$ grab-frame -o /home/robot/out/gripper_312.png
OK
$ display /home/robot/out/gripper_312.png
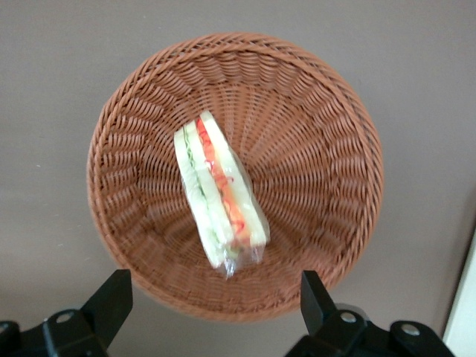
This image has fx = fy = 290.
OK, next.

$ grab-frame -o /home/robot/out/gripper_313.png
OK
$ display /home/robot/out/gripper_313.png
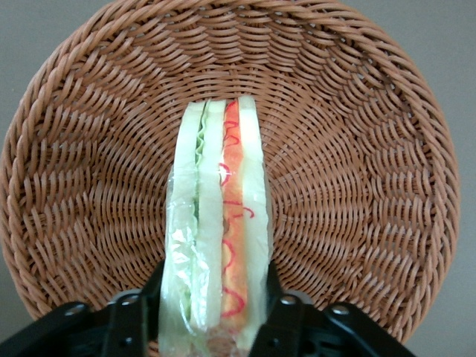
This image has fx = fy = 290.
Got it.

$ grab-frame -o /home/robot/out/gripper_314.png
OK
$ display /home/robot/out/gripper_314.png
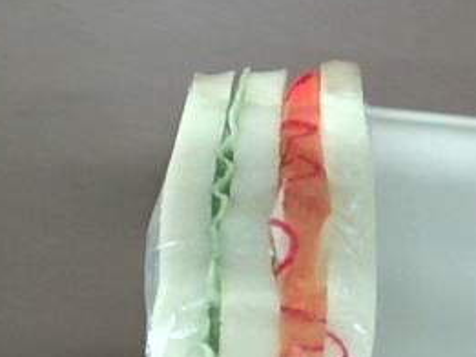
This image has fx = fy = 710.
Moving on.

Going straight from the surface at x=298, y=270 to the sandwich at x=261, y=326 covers 1.3 centimetres.
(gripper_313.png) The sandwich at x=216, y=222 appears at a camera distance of 13.9 centimetres.
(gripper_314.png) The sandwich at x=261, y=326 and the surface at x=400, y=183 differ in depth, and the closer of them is the sandwich at x=261, y=326.
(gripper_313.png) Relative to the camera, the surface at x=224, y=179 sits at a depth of 14.9 centimetres.
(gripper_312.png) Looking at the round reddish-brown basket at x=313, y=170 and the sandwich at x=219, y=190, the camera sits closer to the sandwich.
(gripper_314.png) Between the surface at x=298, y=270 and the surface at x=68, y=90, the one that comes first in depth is the surface at x=298, y=270.
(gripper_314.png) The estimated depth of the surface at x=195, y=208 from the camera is 14.4 centimetres.
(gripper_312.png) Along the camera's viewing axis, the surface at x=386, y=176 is 33.6 centimetres out.
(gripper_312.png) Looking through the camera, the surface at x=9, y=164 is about 33.3 centimetres away.
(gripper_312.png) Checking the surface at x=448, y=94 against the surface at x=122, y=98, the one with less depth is the surface at x=122, y=98.
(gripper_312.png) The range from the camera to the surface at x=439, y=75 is 31.3 centimetres.
